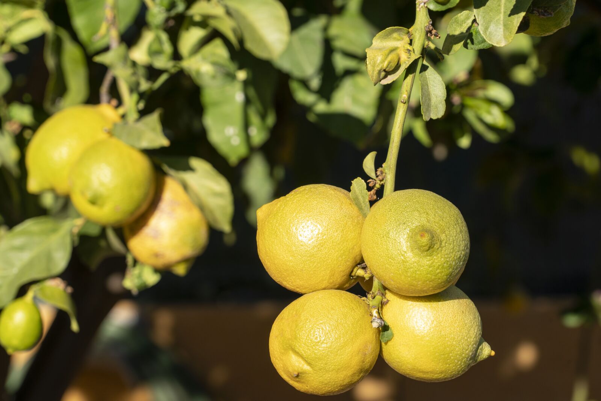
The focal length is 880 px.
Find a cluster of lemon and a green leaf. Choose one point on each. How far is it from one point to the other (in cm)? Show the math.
Cluster of lemon: at (345, 318), depth ≈ 51.9 cm
Green leaf: at (64, 71), depth ≈ 84.0 cm
Gap in the image plane ≈ 31.8 cm
Depth gap = 84.0 - 51.9 = 32.1 cm
Total distance = sqrt(gap in the image plane^2 + depth gap^2) = sqrt(31.8^2 + 32.1^2) = 45.2 cm
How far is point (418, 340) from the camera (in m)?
0.520
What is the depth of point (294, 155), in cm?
105.1
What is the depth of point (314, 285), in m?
0.550
